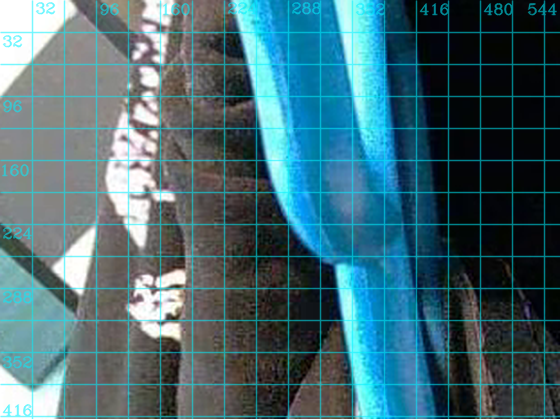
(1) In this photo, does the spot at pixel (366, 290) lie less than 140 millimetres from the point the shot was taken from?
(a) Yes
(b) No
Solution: a
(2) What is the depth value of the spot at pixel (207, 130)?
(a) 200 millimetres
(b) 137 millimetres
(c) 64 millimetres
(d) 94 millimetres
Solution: d
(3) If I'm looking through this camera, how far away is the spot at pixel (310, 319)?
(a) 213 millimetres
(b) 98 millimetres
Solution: b
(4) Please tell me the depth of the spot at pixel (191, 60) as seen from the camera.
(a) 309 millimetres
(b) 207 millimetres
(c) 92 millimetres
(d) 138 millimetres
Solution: c
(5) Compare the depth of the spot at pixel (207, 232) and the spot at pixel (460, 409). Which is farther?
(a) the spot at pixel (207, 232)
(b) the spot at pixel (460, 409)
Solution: a
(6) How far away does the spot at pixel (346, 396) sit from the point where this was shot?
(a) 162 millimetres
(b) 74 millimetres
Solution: b
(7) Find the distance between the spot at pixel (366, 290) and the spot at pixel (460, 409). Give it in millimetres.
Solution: 22 millimetres
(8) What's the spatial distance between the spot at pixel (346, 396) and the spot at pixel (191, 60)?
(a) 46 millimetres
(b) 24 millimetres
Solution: a
